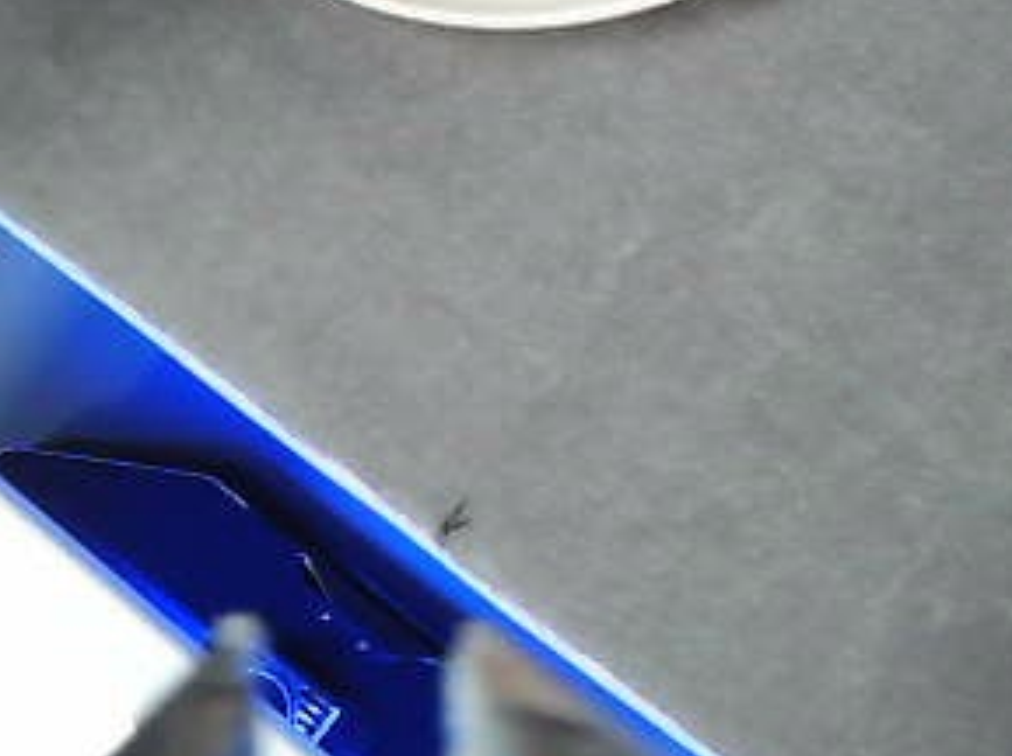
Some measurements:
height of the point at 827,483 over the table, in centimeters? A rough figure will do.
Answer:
0 cm
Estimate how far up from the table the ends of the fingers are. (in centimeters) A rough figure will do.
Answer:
21 cm
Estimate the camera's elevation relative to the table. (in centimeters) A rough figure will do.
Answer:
34 cm
